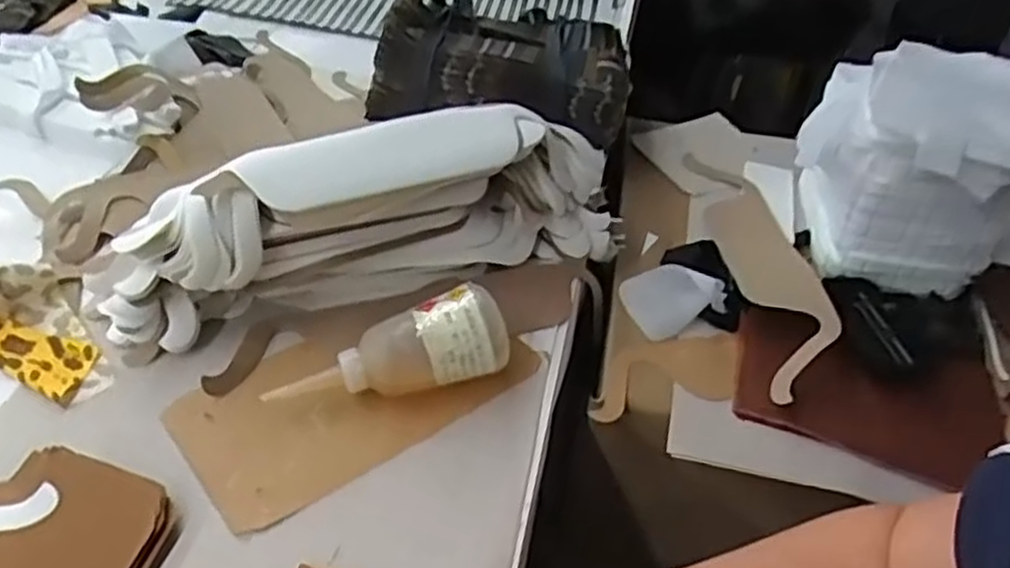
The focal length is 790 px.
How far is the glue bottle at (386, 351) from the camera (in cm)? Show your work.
Opposite edges: (264, 401), (492, 295)
Actual size ≈ 17.9 cm
Apparent size = sqrt((492 - 264)^2 + (401 - 295)^2) = 251 px
Depth = focal length * actual size / apparent size = 790 * 17.9 / 251 = 56.3 cm
